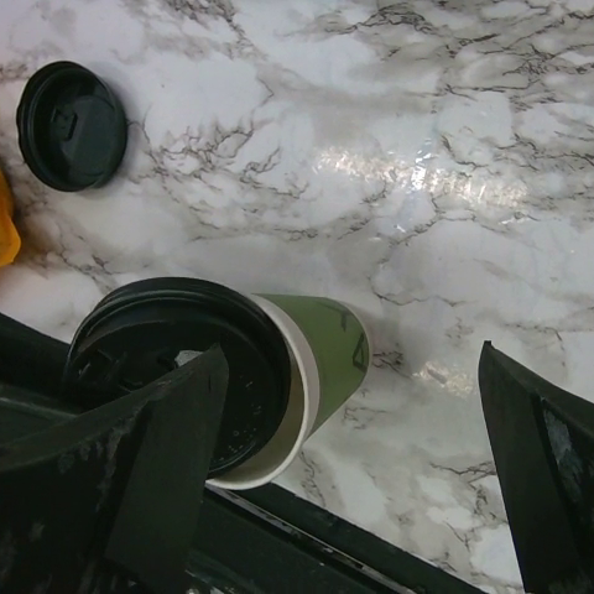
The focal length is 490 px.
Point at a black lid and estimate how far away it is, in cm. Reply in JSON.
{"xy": [68, 116], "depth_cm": 36.7}
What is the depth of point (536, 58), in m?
0.255
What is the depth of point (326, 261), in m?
0.307
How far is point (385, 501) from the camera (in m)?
0.304
